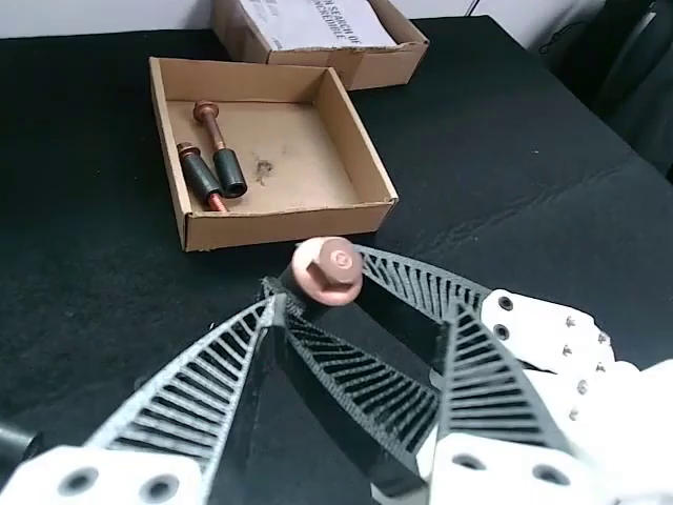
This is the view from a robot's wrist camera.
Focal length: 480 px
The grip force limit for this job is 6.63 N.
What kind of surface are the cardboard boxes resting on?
They are resting on a black, flat surface.

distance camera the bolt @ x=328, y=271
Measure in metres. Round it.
0.12 meters

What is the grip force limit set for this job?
The grip force limit is 6.63 N.

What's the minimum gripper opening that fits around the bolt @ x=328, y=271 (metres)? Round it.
0.02 meters

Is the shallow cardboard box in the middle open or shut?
Open at the top

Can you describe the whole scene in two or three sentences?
A gripper with ribbed, dark grey fingers and white mounts holds a copper-coloured, bolt-like part with a hexagonal head. Behind it, a shallow cardboard box contains two similar parts with black sleeves. Another cardboard box with a printed white sheet sits further back.

